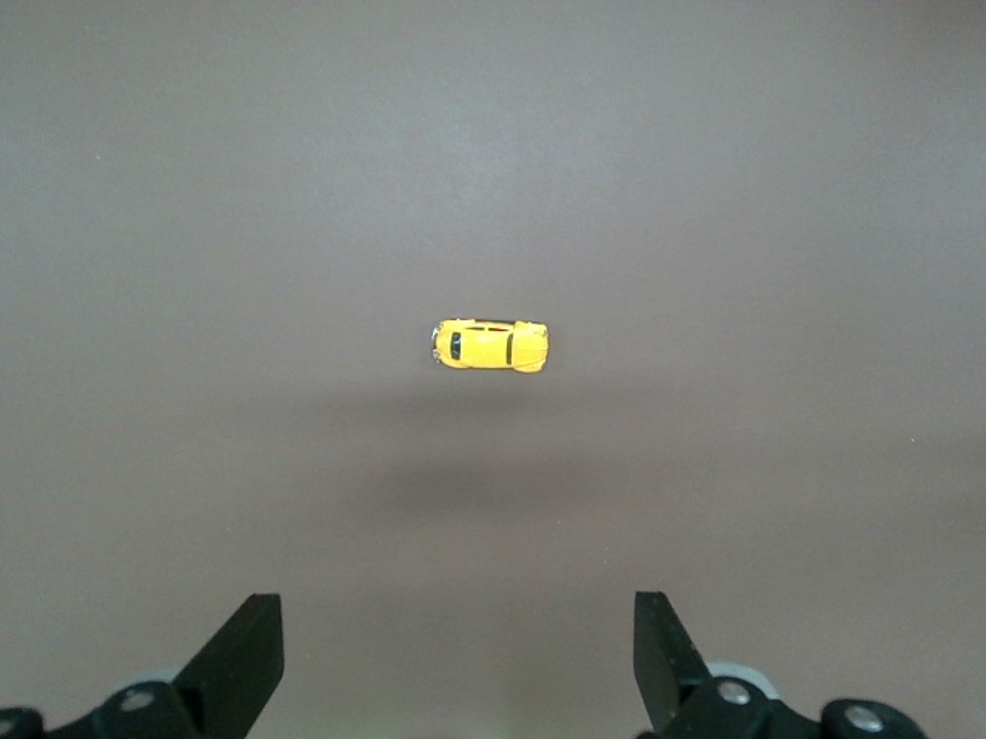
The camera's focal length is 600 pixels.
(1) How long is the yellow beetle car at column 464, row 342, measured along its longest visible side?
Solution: 109 millimetres.
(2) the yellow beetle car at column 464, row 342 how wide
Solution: 45 millimetres.
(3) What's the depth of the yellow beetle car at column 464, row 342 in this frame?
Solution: 554 millimetres.
